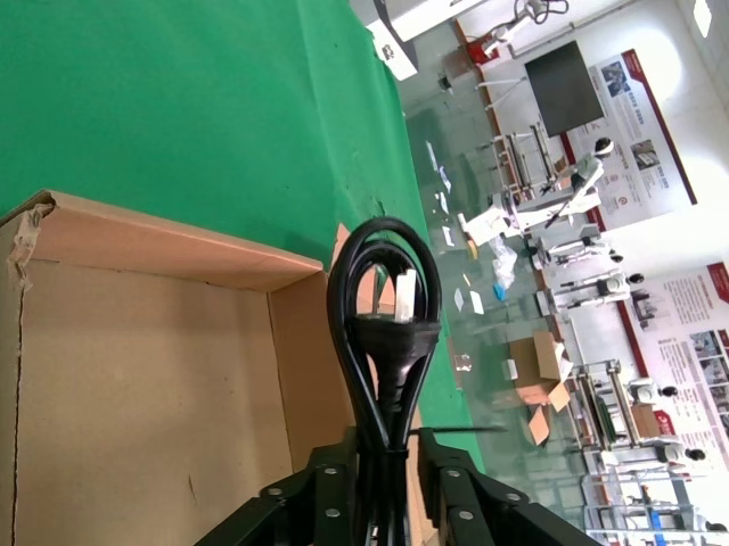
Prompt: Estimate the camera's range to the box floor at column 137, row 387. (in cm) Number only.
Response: 21.3

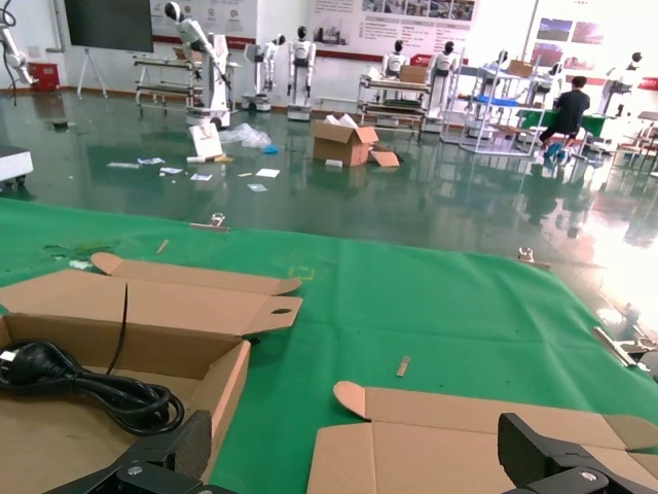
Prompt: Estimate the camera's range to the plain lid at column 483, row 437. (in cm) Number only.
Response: 35.4

